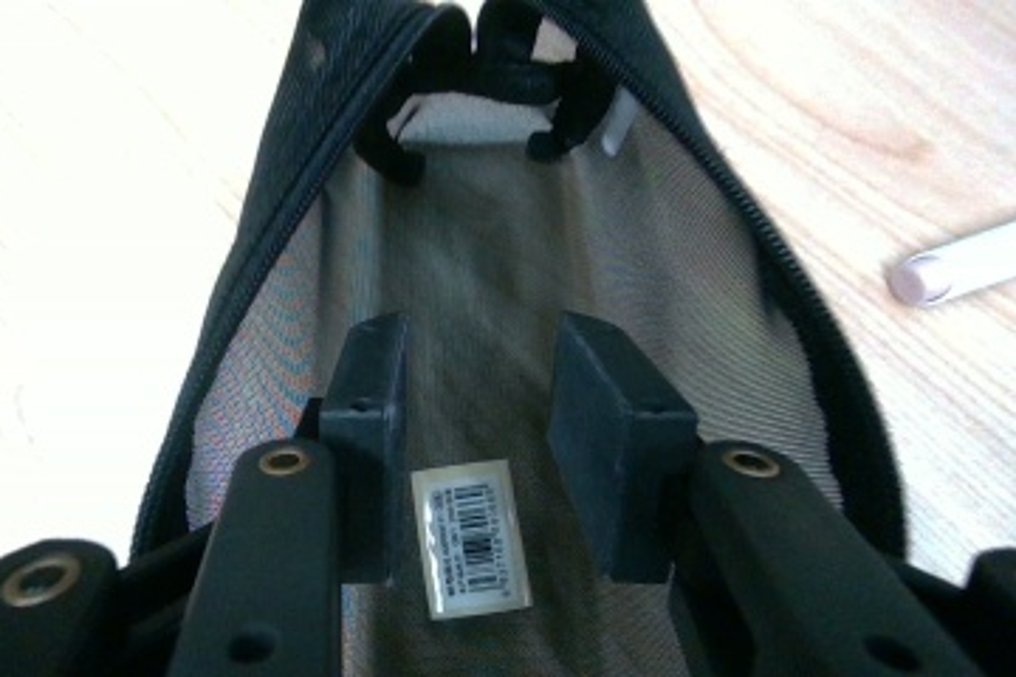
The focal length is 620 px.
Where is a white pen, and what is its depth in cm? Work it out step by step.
Location: (972, 263)
Edges: (950, 244), (966, 292)
Size in the image = √((966 − 950)² + (292 − 244)²) = 51 px
Real size ≈ 1.2 cm
Depth = focal length × real size ÷ size in the image = 620 × 1.2 ÷ 51 = 14.6 cm
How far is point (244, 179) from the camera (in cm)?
17.5
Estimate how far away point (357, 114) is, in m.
0.10
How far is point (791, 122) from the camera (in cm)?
16.9
